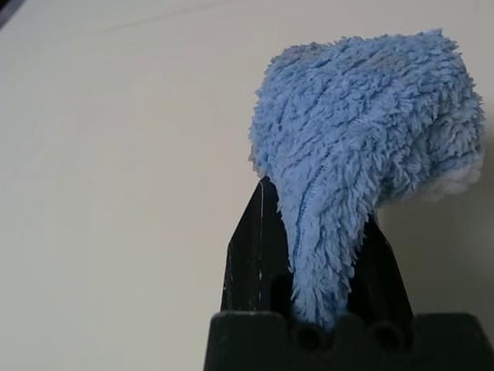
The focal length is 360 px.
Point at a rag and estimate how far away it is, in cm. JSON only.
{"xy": [368, 122], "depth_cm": 8.2}
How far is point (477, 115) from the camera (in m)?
0.091
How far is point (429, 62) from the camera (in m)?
0.089
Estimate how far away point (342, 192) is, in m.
0.078
